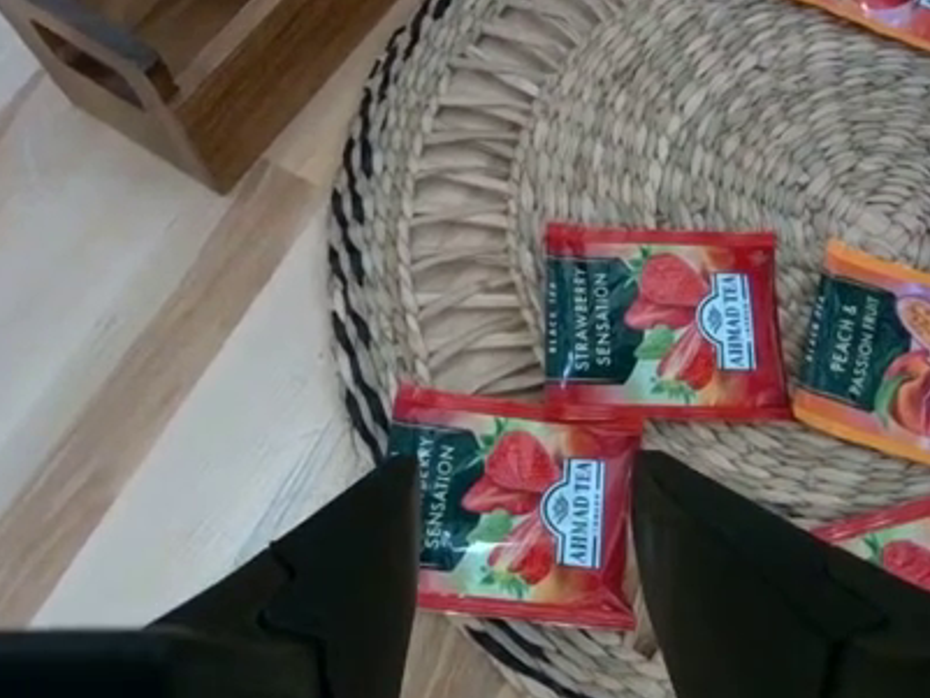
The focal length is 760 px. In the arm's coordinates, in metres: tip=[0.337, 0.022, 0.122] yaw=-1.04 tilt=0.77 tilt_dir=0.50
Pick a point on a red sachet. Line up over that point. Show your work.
Red sachet: at (516, 543)
Spot straight below the gripper: (488, 590)
Error right in the picture ≈ 0.007 m
Error up in the picture ≈ 0.012 m
Picture right, in the arm's axes = (cos(yaw), sin(yaw)) = (cos(-1.04), sin(-1.04)) = (0.506, -0.862)
Picture up, in the arm's axes = (-sin(yaw), cos(yaw)) = (0.862, 0.506)
Move = error right · picture right + error up · picture up = 0.007 · (0.506, -0.862) + 0.012 · (0.862, 0.506) = (0.014, 0.000) m
New position = tip + move = (0.337, 0.022) + (0.014, 0.000) = (0.351, 0.022) m
Distance to move = √(0.014² + 0.000²) = 0.014 m
Already lined up (within 0.02 m)? 0.014 < 0.02, so yes
